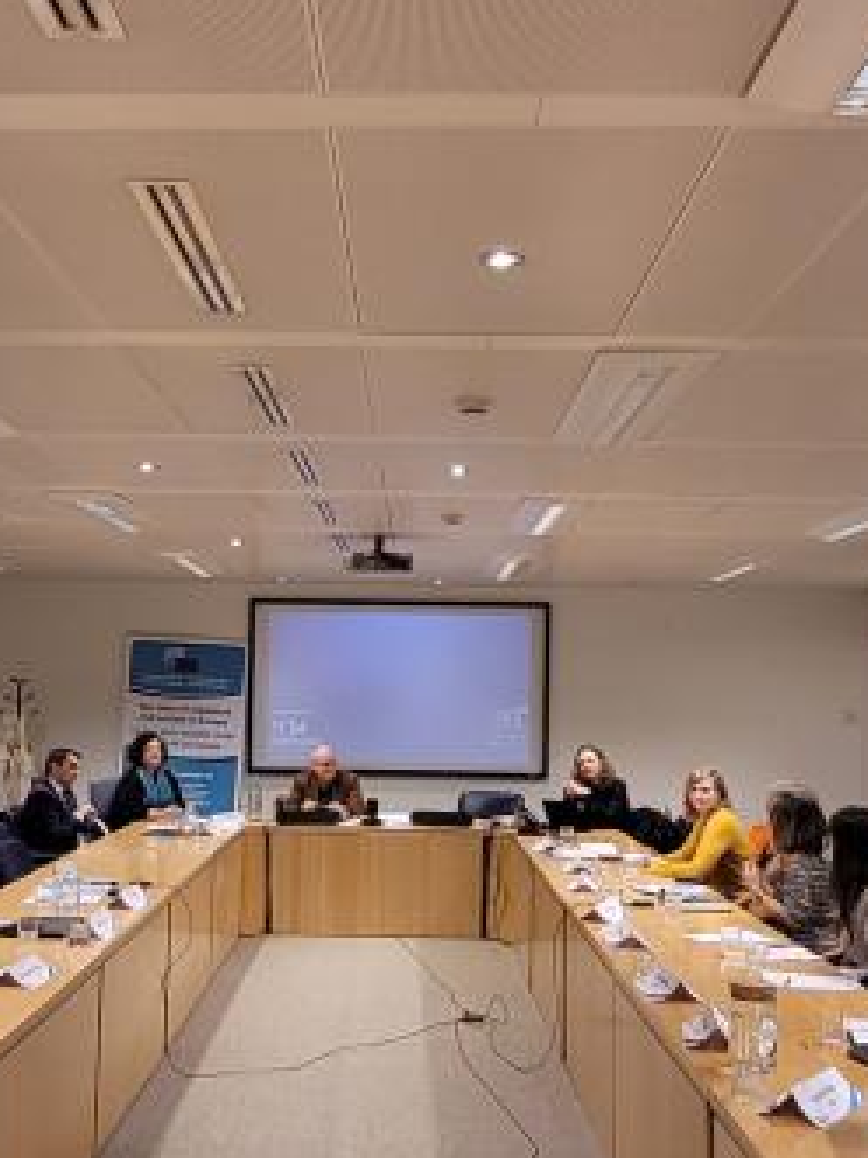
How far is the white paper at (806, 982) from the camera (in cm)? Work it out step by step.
Opposite edges: (765, 979), (860, 982)
Physical size ≈ 28.0 cm
Apparent size = √((860 - 765)² + (982 - 979)²) = 95 px
Focal length ≈ 1230 px
Distance = focal length × physical size / apparent size = 1230 × 28.0 / 95 = 362.5 cm
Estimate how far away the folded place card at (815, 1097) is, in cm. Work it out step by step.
Opposite edges: (768, 1114), (849, 1076)
Physical size ≈ 17.6 cm
Apparent size = √((849 - 768)² + (1114 - 1076)²) = 89 px
Distance = focal length × physical size / apparent size = 1230 × 17.6 / 89 = 243.2 cm
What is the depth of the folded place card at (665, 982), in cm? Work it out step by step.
Opposite edges: (633, 980), (697, 999)
Physical size ≈ 19.0 cm
Apparent size = √((697 - 633)² + (999 - 980)²) = 67 px
Distance = focal length × physical size / apparent size = 1230 × 19.0 / 67 = 348.8 cm
